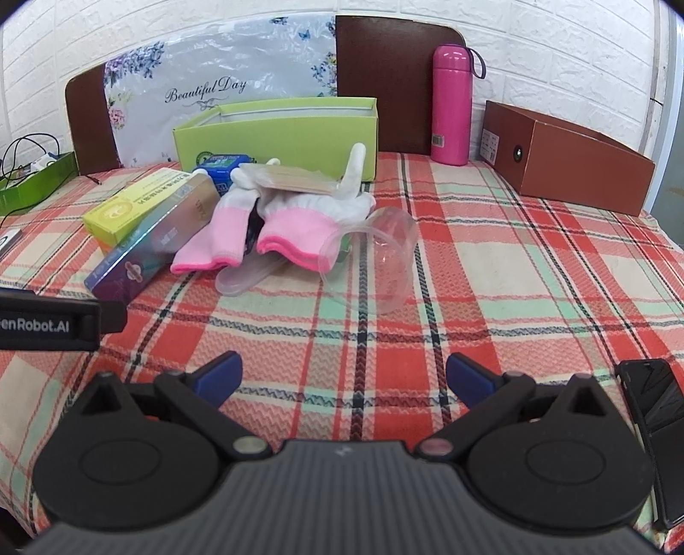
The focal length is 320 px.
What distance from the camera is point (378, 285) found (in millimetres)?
254

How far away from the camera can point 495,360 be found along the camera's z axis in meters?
0.193

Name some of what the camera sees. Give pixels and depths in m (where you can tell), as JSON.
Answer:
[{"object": "gloves", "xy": [295, 235], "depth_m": 0.243}, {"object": "pink flask", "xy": [451, 107], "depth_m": 0.414}, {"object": "open brown box", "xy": [564, 158], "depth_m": 0.335}, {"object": "black phone", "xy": [658, 436]}, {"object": "clear cup", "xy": [381, 261]}]

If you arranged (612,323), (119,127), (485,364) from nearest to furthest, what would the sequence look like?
(485,364) < (612,323) < (119,127)

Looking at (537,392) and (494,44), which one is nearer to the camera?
(537,392)

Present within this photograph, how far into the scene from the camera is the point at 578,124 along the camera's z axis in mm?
453

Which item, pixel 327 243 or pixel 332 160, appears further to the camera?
pixel 332 160

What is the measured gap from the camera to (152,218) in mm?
234

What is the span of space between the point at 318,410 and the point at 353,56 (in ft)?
1.656

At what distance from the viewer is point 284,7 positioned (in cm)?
38.5

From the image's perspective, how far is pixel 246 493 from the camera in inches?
1.67

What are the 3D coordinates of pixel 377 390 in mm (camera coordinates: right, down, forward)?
(20, 66, 180)

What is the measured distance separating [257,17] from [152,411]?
1.945 feet

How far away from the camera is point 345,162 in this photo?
38.3 centimetres

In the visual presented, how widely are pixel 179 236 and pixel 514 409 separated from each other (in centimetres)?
27.6

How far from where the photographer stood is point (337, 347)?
20.6 centimetres

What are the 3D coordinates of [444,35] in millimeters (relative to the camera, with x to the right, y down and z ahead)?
(164, -395, 385)

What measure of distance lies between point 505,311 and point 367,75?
0.425 meters
